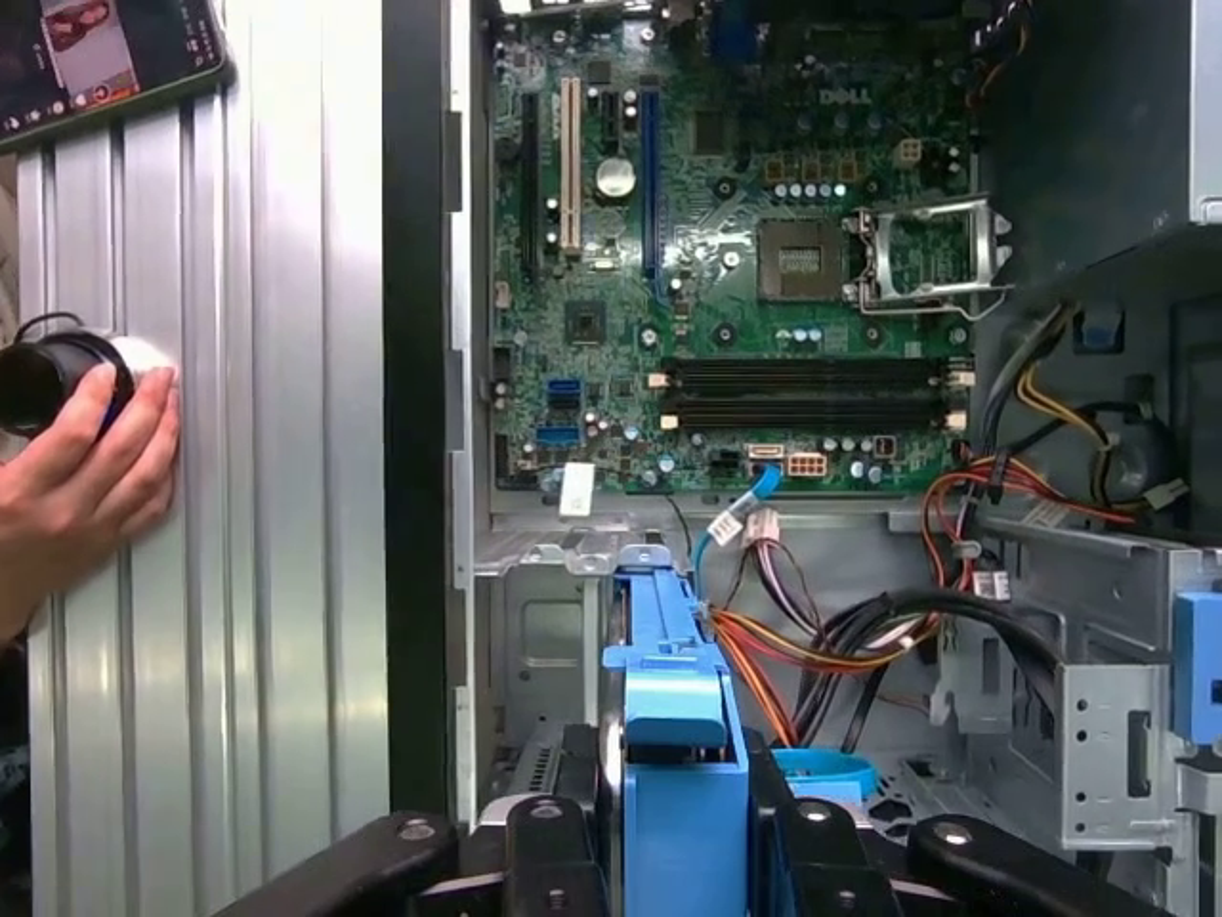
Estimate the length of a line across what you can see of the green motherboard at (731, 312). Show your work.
Actual size: about 21.6 cm
Opposite edges: (730, 487), (734, 63)
Apparent size = sqrt((734 - 730)^2 + (487 - 63)^2) = 424 px
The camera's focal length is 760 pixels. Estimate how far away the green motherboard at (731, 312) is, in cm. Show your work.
Distance = focal length * actual size / apparent size = 760 * 21.6 / 424 = 38.7 cm
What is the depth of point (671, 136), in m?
0.385
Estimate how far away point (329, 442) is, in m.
0.414
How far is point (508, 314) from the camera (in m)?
0.388
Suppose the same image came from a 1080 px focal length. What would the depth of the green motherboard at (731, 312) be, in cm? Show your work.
Distance = focal length * actual size / apparent size = 1080 * 21.6 / 424 = 55.0 cm
